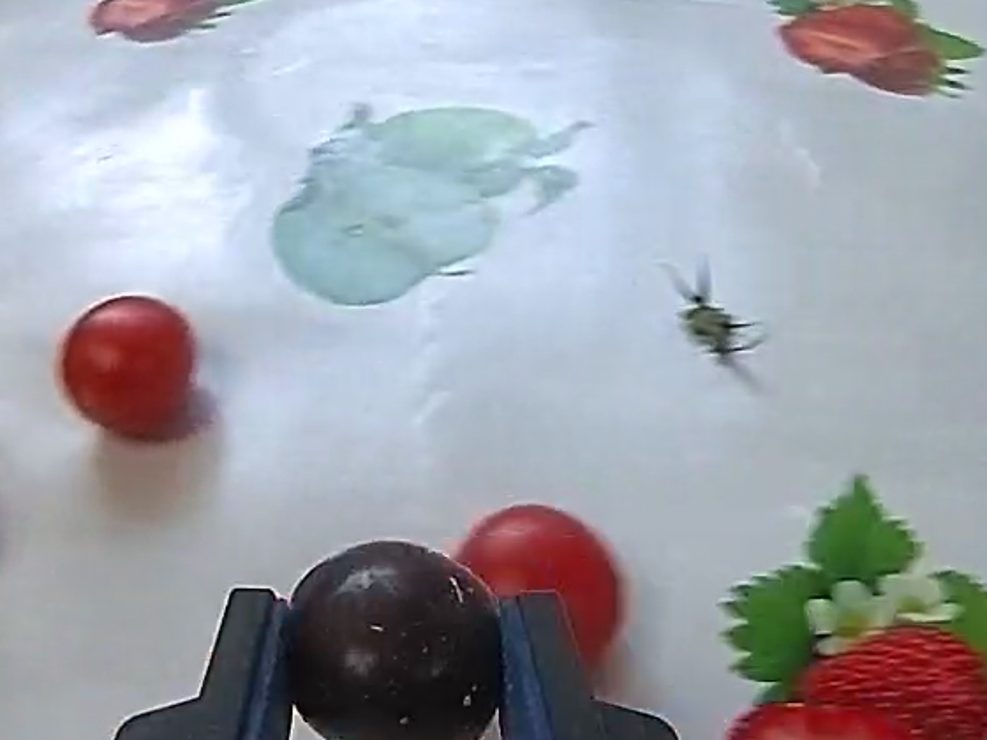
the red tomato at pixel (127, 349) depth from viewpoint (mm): 236
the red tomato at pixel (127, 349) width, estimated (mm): 31
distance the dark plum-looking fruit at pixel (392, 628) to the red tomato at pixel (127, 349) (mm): 135
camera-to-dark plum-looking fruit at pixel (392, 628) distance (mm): 118
